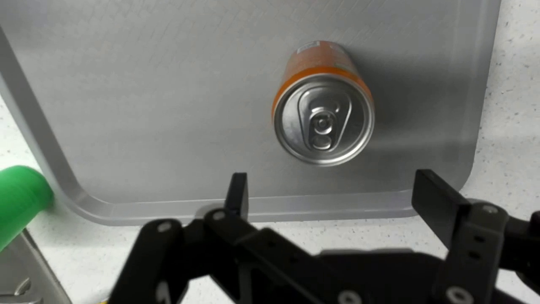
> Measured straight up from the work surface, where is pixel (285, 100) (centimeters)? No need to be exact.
Approx. 11 centimeters.
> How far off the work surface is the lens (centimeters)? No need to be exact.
Approx. 26 centimeters.
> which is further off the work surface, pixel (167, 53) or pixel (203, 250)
Pixel (203, 250).
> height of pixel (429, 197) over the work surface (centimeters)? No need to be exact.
Approx. 14 centimeters.
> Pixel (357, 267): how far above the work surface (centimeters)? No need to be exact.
Approx. 20 centimeters.
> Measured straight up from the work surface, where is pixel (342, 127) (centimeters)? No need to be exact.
Approx. 11 centimeters.
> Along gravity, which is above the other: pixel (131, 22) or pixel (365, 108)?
Pixel (365, 108).
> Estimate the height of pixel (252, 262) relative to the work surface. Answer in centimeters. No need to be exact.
Approx. 20 centimeters.
